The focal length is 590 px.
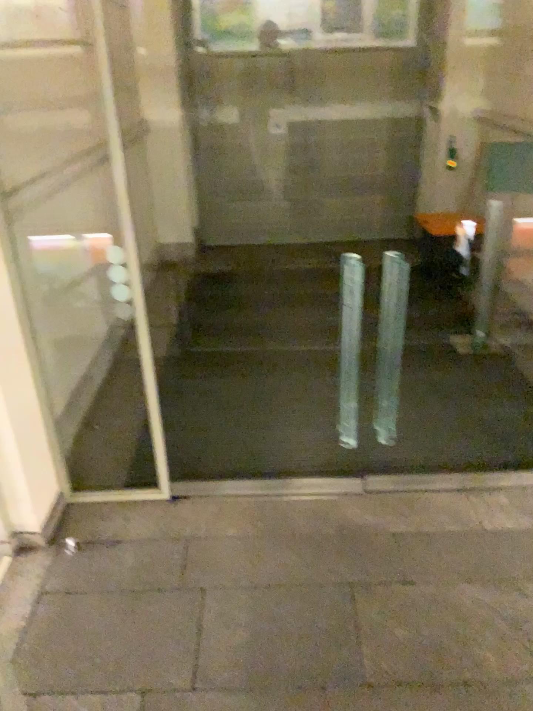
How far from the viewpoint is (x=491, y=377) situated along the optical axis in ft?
16.2

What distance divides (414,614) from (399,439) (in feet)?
4.91

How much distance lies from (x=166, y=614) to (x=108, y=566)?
0.49 metres

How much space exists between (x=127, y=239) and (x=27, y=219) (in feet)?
4.12

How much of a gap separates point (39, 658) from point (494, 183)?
452 cm

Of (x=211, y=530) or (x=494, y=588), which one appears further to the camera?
(x=211, y=530)

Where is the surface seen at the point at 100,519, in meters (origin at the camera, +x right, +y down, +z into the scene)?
(-1.01, 1.05, 3.61)

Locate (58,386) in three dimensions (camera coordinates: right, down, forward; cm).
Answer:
(-162, 30, 460)

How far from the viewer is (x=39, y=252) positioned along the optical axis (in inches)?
150

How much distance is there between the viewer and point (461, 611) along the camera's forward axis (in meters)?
2.93

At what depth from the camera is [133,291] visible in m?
3.10

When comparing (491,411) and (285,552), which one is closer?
(285,552)

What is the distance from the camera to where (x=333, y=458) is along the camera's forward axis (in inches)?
157

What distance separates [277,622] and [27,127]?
3.34 meters

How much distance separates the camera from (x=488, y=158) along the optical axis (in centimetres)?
484

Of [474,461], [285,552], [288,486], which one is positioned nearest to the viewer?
[285,552]

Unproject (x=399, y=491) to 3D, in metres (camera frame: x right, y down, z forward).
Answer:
(0.85, 0.91, 3.74)

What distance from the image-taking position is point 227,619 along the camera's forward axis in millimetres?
2906

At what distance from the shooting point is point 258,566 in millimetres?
3209

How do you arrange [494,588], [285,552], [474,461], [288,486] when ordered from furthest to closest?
[474,461], [288,486], [285,552], [494,588]

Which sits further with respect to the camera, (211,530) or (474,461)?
(474,461)

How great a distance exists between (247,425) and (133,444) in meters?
0.85

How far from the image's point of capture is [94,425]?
14.6ft
